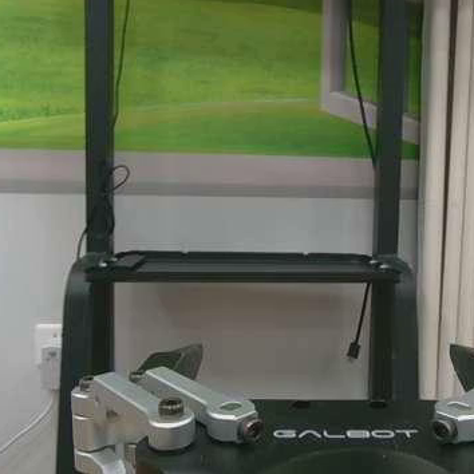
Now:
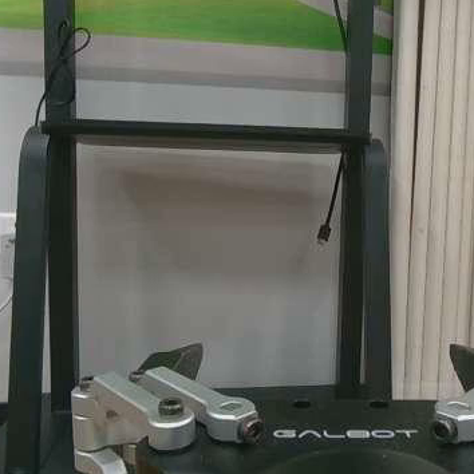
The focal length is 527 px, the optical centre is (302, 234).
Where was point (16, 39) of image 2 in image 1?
[59, 160]
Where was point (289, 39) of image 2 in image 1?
[318, 148]
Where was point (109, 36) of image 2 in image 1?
[143, 154]
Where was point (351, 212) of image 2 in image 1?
[380, 325]
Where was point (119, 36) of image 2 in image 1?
[155, 153]
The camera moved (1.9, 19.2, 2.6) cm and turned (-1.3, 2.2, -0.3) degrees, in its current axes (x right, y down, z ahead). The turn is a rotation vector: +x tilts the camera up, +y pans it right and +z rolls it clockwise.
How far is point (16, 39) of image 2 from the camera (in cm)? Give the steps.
Same point in image 1: (59, 160)
Lens distortion: small
With the camera's turn undone = (59, 160) rotated by (1.3, -2.2, 0.3) degrees = (34, 145)
Disparity in y = 145 − 39 = 106 px
Pixels from centre = 145 − 234 = -89 px
Depth = (focal length × move down − pixels from centre × move ahead) / disparity = (527 × 19.2 − (-89) × 2.6) / 106 = (10118.4 − (-231.4)) / 106 = 10349.8 / 106 = 97.6 cm
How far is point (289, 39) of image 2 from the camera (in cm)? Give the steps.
Same point in image 1: (318, 148)
Lens distortion: small
With the camera's turn undone = (318, 148) rotated by (1.3, -2.2, 0.3) degrees = (298, 136)
Disparity in y = 136 − 39 = 97 px
Pixels from centre = 136 − 234 = -98 px
Depth = (focal length × move down − pixels from centre × move ahead) / disparity = (527 × 19.2 − (-98) × 2.6) / 97 = (10118.4 − (-254.8)) / 97 = 10373.2 / 97 = 106.9 cm
